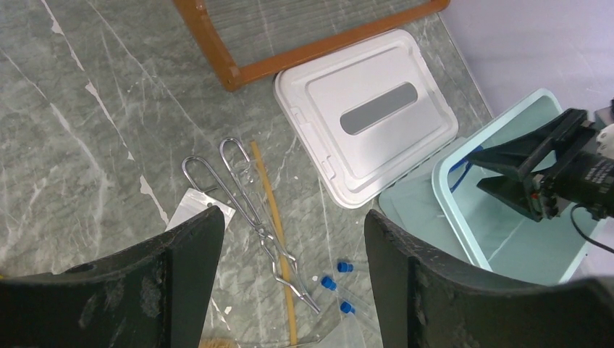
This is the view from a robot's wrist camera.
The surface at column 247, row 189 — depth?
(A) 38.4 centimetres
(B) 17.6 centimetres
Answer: A
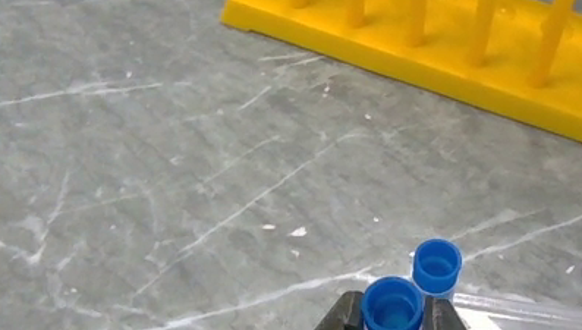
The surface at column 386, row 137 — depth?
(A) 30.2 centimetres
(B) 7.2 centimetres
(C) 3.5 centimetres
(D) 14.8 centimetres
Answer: A
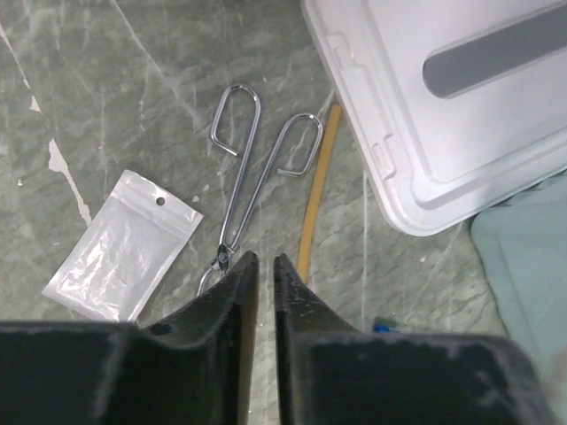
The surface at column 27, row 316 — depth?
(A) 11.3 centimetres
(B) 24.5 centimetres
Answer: B
